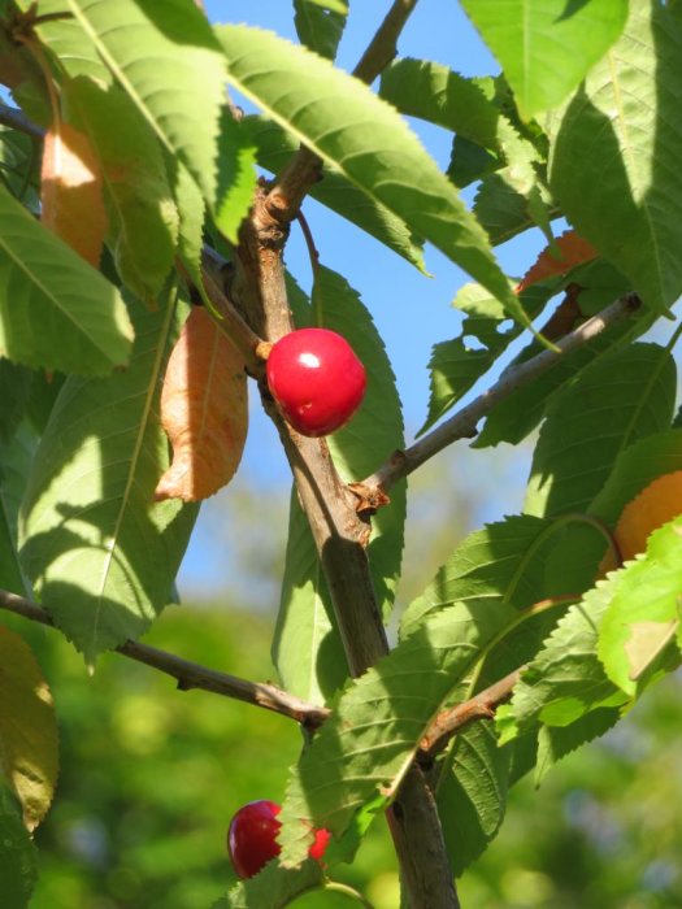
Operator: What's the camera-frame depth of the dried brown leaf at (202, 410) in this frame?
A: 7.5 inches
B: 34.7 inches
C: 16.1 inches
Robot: C
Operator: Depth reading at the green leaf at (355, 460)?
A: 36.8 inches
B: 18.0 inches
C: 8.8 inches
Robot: B
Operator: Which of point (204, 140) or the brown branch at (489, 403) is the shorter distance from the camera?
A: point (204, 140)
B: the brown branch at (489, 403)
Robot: A
